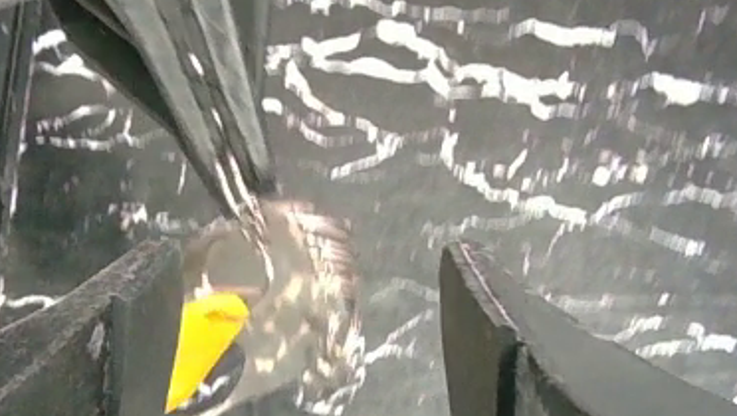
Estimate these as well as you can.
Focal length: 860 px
Query: How much distance lies between the surface at 24,270 and the surface at 734,179, point to point, in m?
Result: About 0.354 metres
Query: What's the distance from my viewpoint to the surface at 543,6, in m?
Result: About 0.493 metres
Query: What's the camera depth reading for the surface at 734,179, in m?
Result: About 0.457 metres
Query: Give me the difference in range between the surface at 452,139 and the surface at 490,280, the first being farther. Measure in m.
Result: About 0.313 metres
Query: What's the depth of the surface at 24,270 in this frame, in m?
Result: About 0.358 metres
